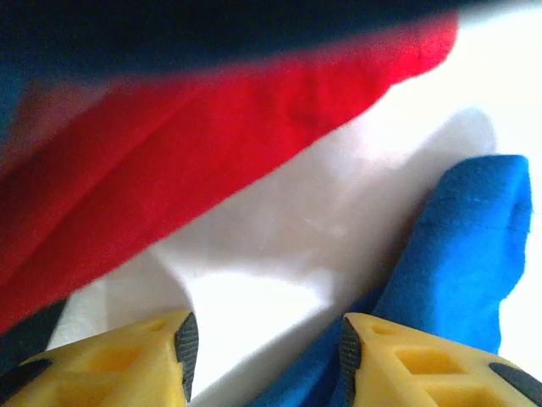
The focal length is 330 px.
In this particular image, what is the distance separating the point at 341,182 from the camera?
9.4 cm

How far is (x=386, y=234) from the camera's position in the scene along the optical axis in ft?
0.330

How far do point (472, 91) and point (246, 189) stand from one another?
0.239ft

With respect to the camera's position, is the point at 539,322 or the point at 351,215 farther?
the point at 539,322

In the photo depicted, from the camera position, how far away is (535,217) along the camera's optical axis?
0.113 m

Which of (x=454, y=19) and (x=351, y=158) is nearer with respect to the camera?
(x=454, y=19)

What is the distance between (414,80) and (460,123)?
0.067 ft

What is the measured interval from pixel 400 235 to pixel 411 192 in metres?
0.013

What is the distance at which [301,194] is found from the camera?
92 millimetres

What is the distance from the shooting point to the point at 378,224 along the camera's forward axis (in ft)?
0.326

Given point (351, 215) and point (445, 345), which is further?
point (351, 215)

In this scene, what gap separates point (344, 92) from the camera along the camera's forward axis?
0.067m

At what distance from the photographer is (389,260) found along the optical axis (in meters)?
0.103

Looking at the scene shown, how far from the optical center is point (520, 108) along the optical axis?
0.335 feet

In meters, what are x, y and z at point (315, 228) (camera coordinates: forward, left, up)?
(0.095, -0.014, -0.006)

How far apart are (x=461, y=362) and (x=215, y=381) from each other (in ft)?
0.217

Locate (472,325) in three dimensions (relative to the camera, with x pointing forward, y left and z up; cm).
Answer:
(10.2, -6.4, -3.7)
